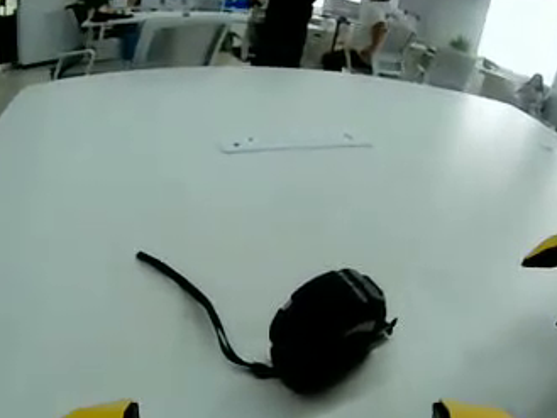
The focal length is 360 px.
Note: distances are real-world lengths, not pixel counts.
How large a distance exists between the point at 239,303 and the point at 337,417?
133 mm

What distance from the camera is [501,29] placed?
431.4 cm

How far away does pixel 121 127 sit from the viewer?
0.59 m

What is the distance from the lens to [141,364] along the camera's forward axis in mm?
249

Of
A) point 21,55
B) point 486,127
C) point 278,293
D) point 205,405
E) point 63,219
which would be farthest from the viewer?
point 21,55

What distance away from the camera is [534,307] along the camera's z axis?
1.099 ft

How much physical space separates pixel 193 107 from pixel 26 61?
4.98 m

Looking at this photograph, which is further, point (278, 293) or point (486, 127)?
point (486, 127)

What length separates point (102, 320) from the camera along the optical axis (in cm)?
27.6

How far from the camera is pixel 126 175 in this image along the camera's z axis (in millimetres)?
463

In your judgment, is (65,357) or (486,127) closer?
(65,357)

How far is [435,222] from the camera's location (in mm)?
452

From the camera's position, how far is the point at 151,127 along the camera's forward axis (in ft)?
1.95

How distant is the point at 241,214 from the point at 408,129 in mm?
492

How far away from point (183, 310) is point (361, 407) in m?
0.17

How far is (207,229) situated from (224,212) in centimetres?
3.6

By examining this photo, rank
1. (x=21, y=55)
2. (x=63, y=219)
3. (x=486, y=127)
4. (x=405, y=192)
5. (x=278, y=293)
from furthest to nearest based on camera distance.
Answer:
1. (x=21, y=55)
2. (x=486, y=127)
3. (x=405, y=192)
4. (x=63, y=219)
5. (x=278, y=293)

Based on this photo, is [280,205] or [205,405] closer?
[205,405]

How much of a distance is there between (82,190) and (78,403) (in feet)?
0.97

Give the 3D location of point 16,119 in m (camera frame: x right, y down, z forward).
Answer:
(-0.575, -0.203, 0.611)

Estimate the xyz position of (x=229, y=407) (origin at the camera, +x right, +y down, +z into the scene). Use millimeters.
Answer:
(-38, 143, 231)

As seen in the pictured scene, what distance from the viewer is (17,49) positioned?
368.9 centimetres

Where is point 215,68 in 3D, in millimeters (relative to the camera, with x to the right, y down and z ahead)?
(-182, -402, 959)
